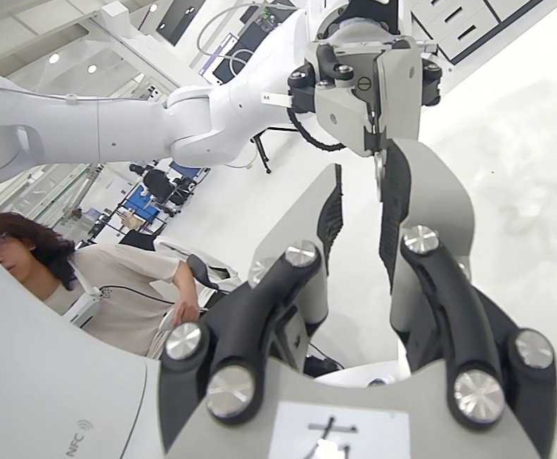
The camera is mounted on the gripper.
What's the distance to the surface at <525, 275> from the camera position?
Maybe 0.257 m.

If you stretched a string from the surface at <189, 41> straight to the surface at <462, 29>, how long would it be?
Just about 5.019 m.

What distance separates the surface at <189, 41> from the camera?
That's 5.470 m.

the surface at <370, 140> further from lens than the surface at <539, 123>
No.

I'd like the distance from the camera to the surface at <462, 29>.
Depth: 1.663 m.

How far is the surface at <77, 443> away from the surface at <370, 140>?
~0.359 m

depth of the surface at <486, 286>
The camera is 0.286 m from the surface at <486, 286>.

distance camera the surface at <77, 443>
0.333 m from the camera.

